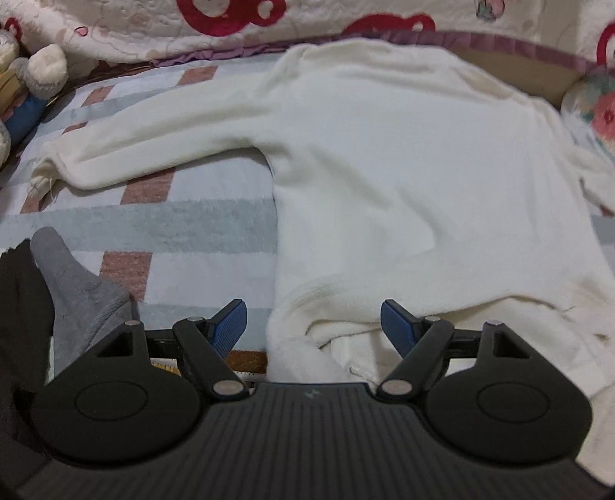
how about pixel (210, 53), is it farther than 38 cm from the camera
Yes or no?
yes
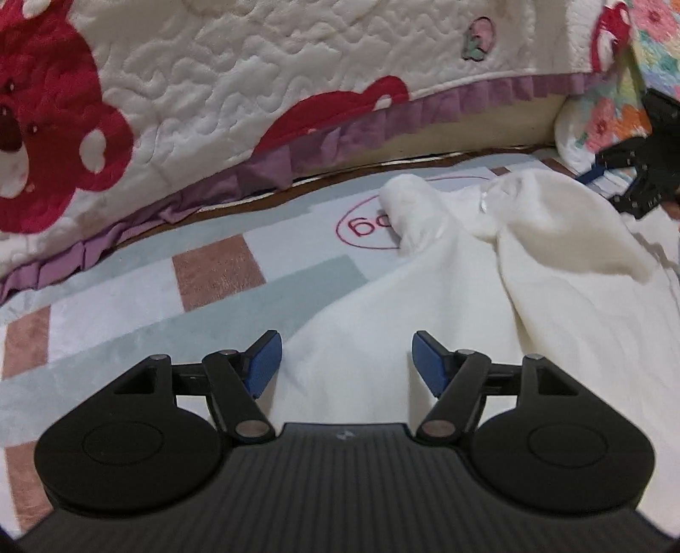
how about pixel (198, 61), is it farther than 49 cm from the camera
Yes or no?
no
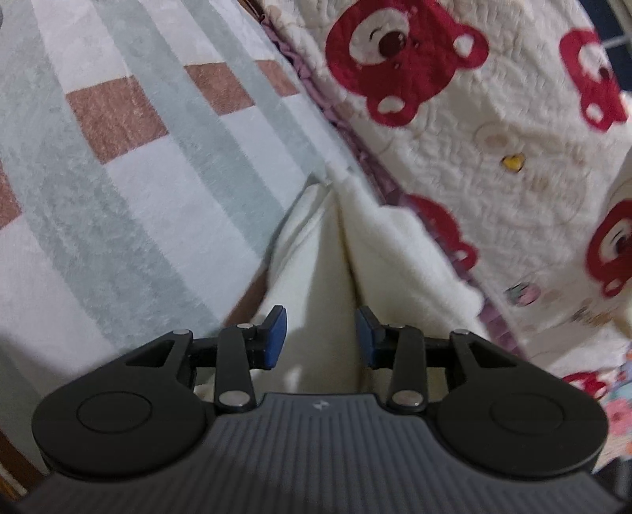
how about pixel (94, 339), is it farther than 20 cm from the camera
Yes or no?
no
